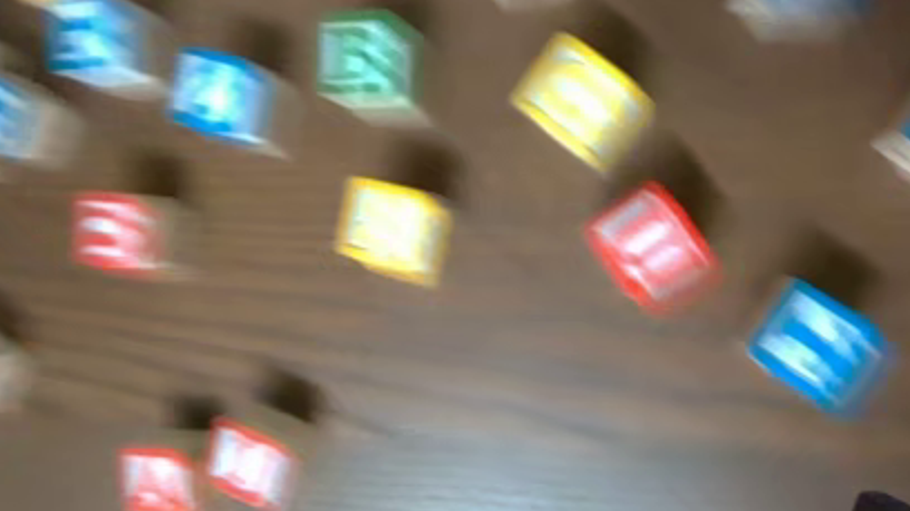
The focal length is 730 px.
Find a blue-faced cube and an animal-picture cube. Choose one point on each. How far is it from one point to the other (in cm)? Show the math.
Blue-faced cube: at (819, 346), depth ≈ 23.5 cm
Animal-picture cube: at (645, 239), depth ≈ 24.6 cm
Difference across the image ≈ 6.5 cm
Depth difference = 24.6 - 23.5 = 1.1 cm
Straight-line distance = √(difference across the image² + depth difference²) = √(6.5² + 1.1²) = 6.6 cm
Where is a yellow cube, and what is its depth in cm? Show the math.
Pixel: (393, 235)
Edges: (383, 273), (403, 188)
Apparent size = √((403 - 383)² + (273 - 188)²) = 87 px
True size ≈ 3.2 cm
Depth = focal length × true size / apparent size = 730 × 3.2 / 87 = 26.9 cm
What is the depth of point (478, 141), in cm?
28.8
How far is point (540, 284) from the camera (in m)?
0.287
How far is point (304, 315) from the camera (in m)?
0.314
